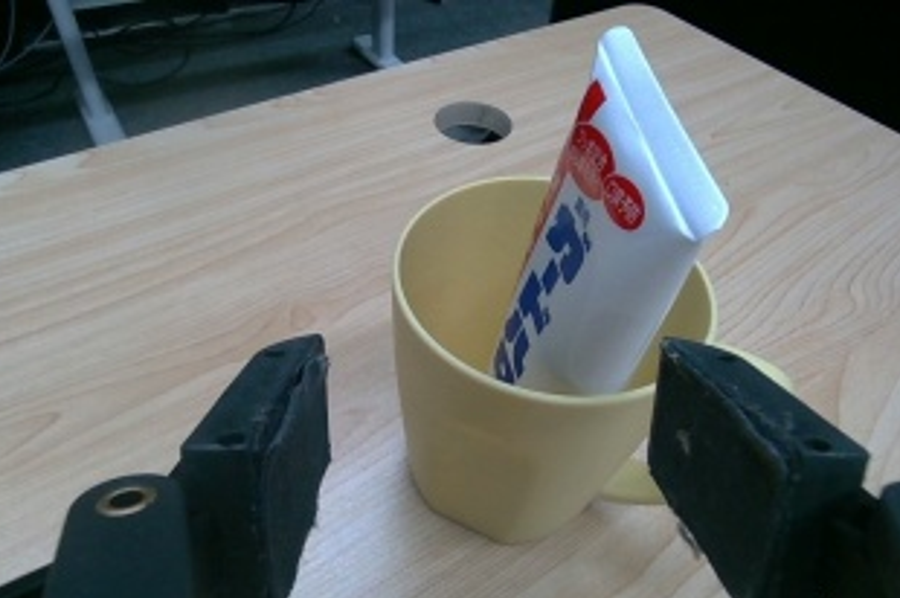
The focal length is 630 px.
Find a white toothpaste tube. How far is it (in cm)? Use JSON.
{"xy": [637, 207], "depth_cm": 10.9}
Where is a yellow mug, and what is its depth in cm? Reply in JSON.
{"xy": [521, 451], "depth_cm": 16.3}
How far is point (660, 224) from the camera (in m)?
0.103
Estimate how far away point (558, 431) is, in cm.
15.2
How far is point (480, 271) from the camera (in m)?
0.215
